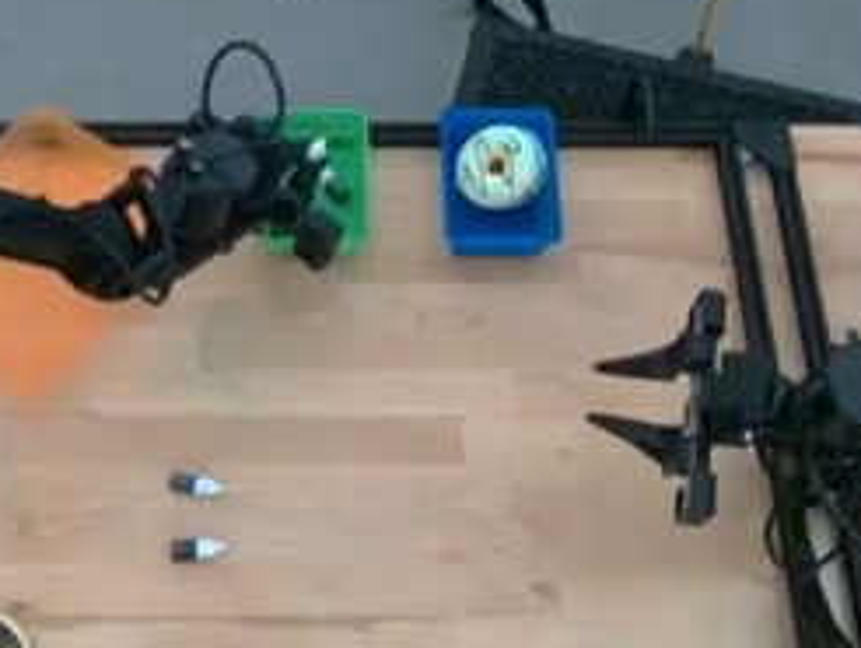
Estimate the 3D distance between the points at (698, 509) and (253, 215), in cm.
43.5
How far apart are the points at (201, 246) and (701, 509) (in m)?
0.444
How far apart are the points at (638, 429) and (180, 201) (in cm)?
39.8
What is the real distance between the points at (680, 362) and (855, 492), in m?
0.194
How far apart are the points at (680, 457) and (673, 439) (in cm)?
1.5
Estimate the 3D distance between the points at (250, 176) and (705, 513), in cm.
45.1
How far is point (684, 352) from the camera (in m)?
0.864
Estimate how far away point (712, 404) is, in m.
0.869
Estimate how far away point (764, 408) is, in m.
0.789
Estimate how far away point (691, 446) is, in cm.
85.3
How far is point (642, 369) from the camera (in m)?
0.886
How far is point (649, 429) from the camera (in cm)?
85.6
